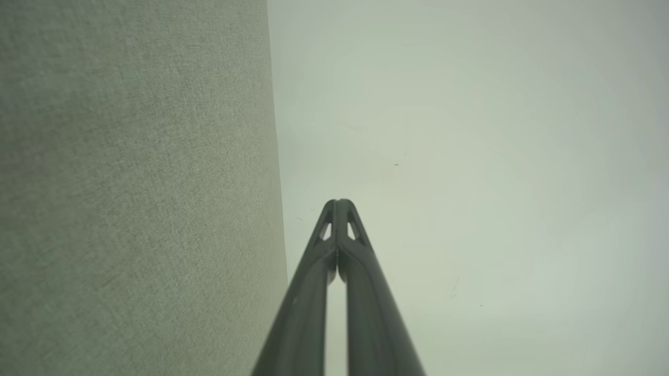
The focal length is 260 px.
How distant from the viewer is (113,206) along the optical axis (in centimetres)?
11.1

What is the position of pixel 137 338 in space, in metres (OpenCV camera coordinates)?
(-0.104, 0.085, 0.130)

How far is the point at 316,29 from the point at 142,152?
1.510 ft

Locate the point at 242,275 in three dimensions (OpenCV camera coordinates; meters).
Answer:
(-0.086, 0.091, 0.241)

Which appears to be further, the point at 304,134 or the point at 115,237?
the point at 304,134

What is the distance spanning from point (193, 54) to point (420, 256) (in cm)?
67.6

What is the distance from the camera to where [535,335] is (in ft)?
2.391

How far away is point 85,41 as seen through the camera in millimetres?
90

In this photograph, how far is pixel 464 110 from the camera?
50.6 centimetres

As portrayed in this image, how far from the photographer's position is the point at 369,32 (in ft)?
1.568

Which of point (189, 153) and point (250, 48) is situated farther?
point (250, 48)

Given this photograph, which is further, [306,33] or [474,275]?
[474,275]

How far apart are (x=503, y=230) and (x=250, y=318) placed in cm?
59.4

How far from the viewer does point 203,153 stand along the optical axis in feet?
0.536

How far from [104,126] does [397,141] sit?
523 mm

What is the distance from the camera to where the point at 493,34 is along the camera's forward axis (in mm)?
436

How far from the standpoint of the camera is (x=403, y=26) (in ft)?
1.534

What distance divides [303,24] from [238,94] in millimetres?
364

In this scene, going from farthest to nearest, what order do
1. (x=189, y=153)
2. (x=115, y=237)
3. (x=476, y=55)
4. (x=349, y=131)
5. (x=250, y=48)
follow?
(x=349, y=131) > (x=476, y=55) > (x=250, y=48) > (x=189, y=153) > (x=115, y=237)

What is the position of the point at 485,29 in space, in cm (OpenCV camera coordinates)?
(27.0, -26.6, 43.6)

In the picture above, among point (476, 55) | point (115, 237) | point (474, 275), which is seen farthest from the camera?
point (474, 275)

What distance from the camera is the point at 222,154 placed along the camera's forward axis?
18.5 cm

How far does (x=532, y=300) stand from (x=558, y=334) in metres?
0.188
